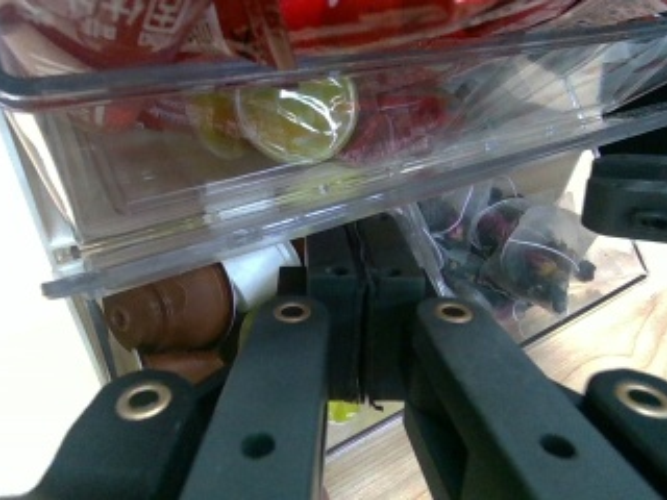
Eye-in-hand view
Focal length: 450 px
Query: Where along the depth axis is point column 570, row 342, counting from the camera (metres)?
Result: ~0.304 metres
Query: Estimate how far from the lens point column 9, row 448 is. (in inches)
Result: ~7.8 inches
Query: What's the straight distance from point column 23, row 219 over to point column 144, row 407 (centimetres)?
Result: ~27.7 centimetres
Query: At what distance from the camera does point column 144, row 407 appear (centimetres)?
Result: ~5.8 centimetres
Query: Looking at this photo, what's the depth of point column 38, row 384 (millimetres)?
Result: ~217 millimetres
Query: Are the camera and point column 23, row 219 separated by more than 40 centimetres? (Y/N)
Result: N
